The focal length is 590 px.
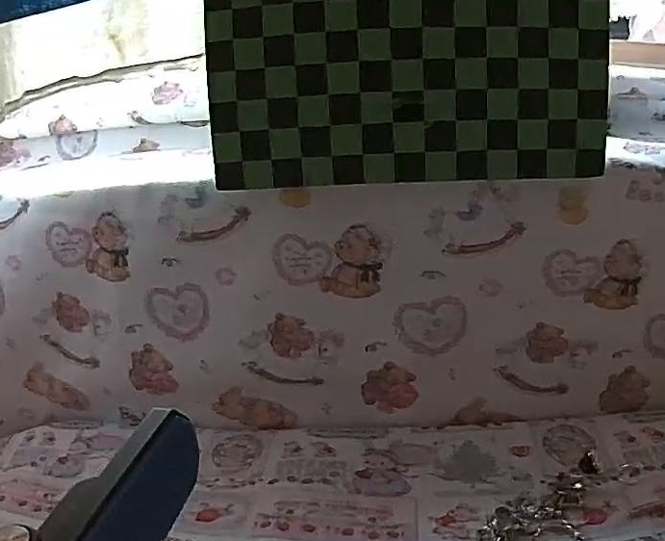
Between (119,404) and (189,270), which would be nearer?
(189,270)

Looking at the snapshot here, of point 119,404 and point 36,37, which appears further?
point 119,404

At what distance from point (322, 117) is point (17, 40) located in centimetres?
15.9

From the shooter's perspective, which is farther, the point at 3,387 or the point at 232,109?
the point at 3,387

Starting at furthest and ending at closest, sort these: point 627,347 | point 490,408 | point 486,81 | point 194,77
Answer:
point 194,77, point 490,408, point 627,347, point 486,81

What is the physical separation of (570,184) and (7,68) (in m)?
0.275

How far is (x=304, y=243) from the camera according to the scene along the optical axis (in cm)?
28.4

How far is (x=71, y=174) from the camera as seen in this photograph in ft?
1.104

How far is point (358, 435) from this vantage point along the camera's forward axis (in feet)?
1.010

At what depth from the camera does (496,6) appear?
0.216 metres

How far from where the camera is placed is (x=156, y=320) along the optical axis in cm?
30.9

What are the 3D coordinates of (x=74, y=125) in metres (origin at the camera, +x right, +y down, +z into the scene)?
(-0.188, -0.099, 0.387)

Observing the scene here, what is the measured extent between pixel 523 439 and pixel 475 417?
0.101ft

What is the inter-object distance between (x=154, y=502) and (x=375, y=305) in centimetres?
20.8

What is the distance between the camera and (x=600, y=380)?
295mm

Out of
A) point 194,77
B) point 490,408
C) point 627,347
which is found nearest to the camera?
point 627,347

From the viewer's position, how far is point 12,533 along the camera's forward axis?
7.3 cm

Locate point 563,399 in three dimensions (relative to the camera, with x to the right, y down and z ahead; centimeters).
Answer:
(12.5, 7.3, 30.3)

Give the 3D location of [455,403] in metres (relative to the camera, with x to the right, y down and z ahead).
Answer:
(0.065, 0.073, 0.310)

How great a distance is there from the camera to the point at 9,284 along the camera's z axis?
31.1 centimetres

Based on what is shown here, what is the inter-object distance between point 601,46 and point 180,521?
0.280 m

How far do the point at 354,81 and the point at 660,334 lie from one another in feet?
0.673

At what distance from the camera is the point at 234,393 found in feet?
1.043
